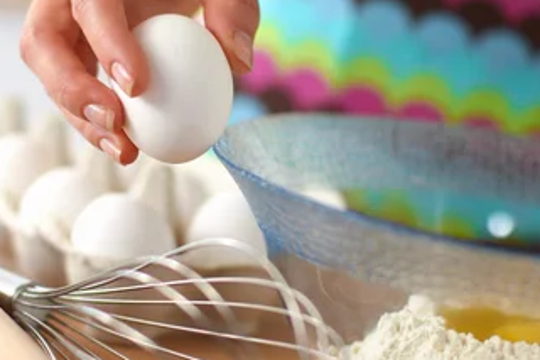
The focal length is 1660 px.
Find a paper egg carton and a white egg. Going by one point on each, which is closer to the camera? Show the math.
Paper egg carton: pixel (58, 195), depth: about 75.2 cm
White egg: pixel (179, 90), depth: about 66.3 cm
Comparison: 66.3 < 75.2
Closer to the camera: white egg
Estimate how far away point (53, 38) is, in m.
0.690
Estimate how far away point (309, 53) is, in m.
1.022
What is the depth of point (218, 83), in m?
0.672
